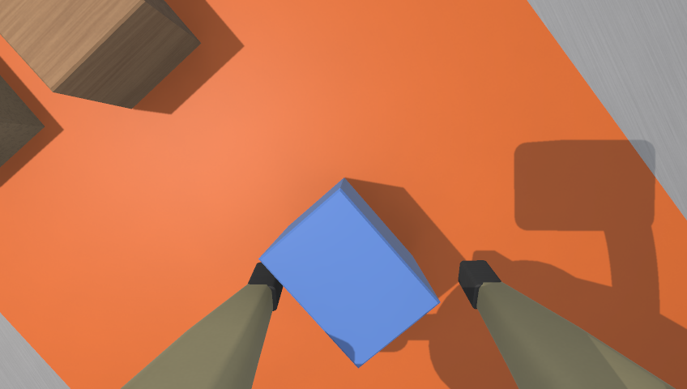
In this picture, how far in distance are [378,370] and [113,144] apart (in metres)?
0.16

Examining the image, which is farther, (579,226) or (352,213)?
(579,226)

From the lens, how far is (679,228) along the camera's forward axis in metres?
0.15

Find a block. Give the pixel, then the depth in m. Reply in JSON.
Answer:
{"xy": [350, 274], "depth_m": 0.105}

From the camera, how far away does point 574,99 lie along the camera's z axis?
147mm

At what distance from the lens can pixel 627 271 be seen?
154 millimetres

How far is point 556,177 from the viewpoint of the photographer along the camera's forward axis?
0.15 m

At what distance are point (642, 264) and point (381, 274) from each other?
130 mm

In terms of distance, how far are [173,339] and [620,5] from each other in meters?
0.24

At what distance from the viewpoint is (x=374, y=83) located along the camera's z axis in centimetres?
14.8

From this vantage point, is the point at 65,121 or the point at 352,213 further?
the point at 65,121

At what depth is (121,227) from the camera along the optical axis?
15.8 centimetres

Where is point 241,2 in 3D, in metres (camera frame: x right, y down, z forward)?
(-0.042, -0.080, 0.146)

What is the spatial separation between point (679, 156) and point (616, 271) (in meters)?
0.06

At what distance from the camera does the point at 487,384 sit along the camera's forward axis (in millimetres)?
162

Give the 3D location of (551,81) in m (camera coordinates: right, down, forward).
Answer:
(0.087, -0.047, 0.146)

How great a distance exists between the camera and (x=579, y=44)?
145 millimetres
